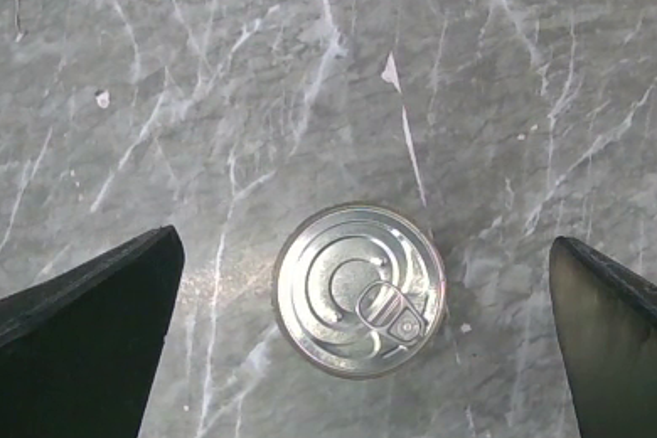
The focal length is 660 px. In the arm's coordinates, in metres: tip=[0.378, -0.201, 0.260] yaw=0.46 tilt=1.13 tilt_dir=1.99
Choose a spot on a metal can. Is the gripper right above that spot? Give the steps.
Metal can: at (359, 275)
Where the gripper would land: (348, 291)
Offset right in the image: about 0.004 m
Offset up in the image: about 0.007 m
Image right, in the arm's axes = (cos(yaw), sin(yaw)) = (cos(0.46), sin(0.46)) = (0.896, 0.444)
Image up, in the arm's axes = (-sin(yaw), cos(yaw)) = (-0.444, 0.896)
Move = offset right * image right + offset up * image up = 0.004 * (0.896, 0.444) + 0.007 * (-0.444, 0.896) = (0.000, 0.008) m
Target = tip + move = (0.378, -0.201) + (0.000, 0.008) = (0.378, -0.193) m
Length of the move = sqrt(0.000^2 + 0.008^2) = 0.008 m
Lined up (within 0.02 m)? 0.008 < 0.02, so yes
